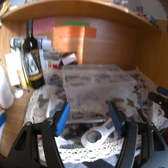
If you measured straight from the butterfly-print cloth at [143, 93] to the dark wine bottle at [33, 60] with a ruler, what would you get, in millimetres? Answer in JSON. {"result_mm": 514}
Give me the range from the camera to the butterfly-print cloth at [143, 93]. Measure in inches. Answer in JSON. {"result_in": 12.5}
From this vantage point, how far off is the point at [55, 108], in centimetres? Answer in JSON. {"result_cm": 22.8}
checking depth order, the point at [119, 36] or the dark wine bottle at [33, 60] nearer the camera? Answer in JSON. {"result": "dark wine bottle at [33, 60]"}
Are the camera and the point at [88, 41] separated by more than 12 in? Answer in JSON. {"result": true}
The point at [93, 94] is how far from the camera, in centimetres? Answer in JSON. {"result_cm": 23.7}
